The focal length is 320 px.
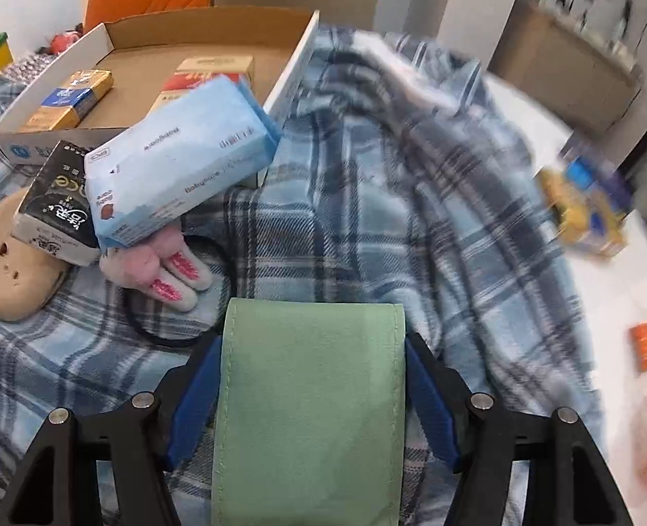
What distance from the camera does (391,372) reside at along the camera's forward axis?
108 millimetres

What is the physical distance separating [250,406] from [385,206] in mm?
110

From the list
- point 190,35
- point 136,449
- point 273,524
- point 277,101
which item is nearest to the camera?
point 136,449

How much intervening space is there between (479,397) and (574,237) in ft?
0.544

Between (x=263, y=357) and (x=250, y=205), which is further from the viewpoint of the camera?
(x=250, y=205)

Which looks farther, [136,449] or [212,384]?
[212,384]

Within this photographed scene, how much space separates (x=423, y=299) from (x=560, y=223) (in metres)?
0.120

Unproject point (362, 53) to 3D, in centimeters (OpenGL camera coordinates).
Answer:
(3.4, 17.3, -21.9)

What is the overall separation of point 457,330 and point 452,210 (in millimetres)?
64

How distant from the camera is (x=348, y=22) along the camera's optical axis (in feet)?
2.502

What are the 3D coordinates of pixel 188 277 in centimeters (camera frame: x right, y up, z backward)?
(-5.7, -0.6, -12.6)

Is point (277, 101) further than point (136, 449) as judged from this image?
Yes

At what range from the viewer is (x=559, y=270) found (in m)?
0.126

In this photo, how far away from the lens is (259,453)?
0.096 meters

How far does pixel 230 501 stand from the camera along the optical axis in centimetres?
8.6

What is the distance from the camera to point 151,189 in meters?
0.097

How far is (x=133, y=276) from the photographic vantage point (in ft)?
0.364

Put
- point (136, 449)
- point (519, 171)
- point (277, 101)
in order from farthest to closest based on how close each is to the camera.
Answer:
1. point (519, 171)
2. point (277, 101)
3. point (136, 449)

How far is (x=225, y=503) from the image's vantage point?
8.5 centimetres

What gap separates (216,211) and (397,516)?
15.3cm

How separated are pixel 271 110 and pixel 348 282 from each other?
91 mm

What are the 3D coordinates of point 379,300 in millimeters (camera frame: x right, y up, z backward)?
(25, -17, -138)

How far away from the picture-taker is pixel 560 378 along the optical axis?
0.327 ft
